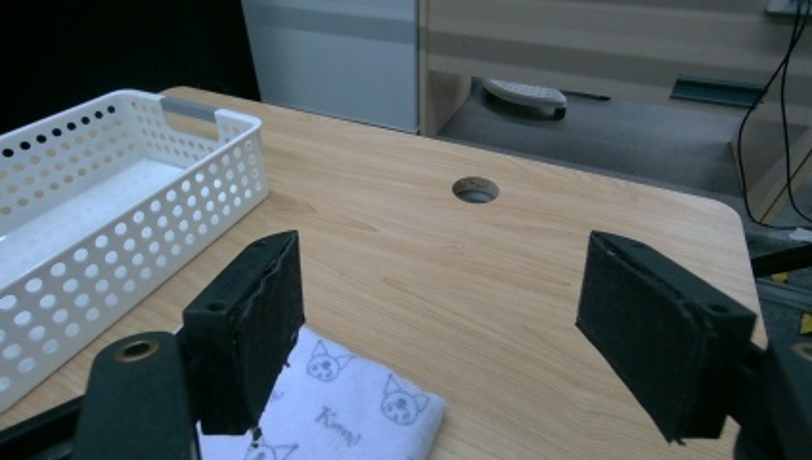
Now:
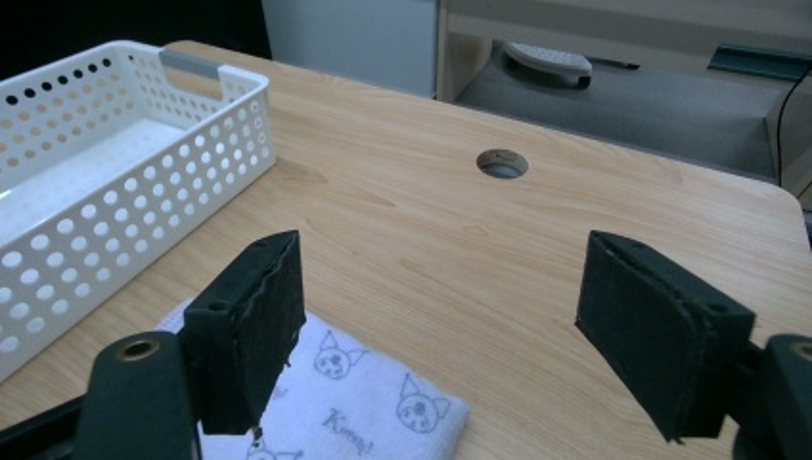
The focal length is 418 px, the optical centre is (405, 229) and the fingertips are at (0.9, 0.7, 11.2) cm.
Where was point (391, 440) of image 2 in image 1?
[376, 432]
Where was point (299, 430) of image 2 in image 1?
[294, 426]
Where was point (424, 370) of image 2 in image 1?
[405, 374]
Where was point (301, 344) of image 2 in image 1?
[297, 348]
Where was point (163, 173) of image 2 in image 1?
[167, 206]
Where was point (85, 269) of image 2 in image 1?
[96, 294]
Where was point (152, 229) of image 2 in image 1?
[156, 257]
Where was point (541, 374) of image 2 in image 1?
[511, 374]
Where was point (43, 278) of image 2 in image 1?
[59, 303]
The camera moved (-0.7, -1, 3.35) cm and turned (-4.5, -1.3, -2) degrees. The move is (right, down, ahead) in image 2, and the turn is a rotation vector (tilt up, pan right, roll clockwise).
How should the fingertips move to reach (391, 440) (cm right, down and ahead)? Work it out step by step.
Same point in image 1: (376, 432)
Lens distortion: small
With the camera's turn undone = (376, 432) rotated by (4.5, 1.3, 2) degrees = (380, 392)
Disparity in y = 392 - 440 = -48 px
Pixels from centre = 392 - 229 = 163 px
Depth = (focal length * move down - pixels from centre * move ahead) / disparity = (418 * (-1) - 163 * 3.35) / (-48) = (-418 - 546.05) / (-48) = -964.05 / (-48) = 20.1 cm
Right of the camera = (x - centre x) * depth / focal length = (391 - 405) * 20.1 / 418 = -0.7 cm
Down from the camera = (y - centre y) * depth / focal length = (440 - 229) * 20.1 / 418 = 10.1 cm
From the fingertips = (right, down, depth) - fingertips = (-0.7, 10.1, 20.1) - (0.9, 0.7, 11.2) = (-1.6, 9.4, 8.9) cm
Between the fingers? no
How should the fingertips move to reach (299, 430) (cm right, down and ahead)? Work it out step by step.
Same point in image 1: (294, 426)
Lens distortion: small
With the camera's turn undone = (294, 426) rotated by (4.5, 1.3, 2) degrees = (302, 383)
Disparity in y = 383 - 430 = -47 px
Pixels from centre = 383 - 229 = 154 px
Depth = (focal length * move down - pixels from centre * move ahead) / disparity = (418 * (-1) - 154 * 3.35) / (-47) = (-418 - 515.9) / (-47) = -933.9 / (-47) = 19.9 cm
Right of the camera = (x - centre x) * depth / focal length = (299 - 405) * 19.9 / 418 = -5.0 cm
Down from the camera = (y - centre y) * depth / focal length = (430 - 229) * 19.9 / 418 = 9.6 cm
From the fingertips = (right, down, depth) - fingertips = (-5.0, 9.6, 19.9) - (0.9, 0.7, 11.2) = (-5.9, 8.9, 8.7) cm
Between the fingers? no
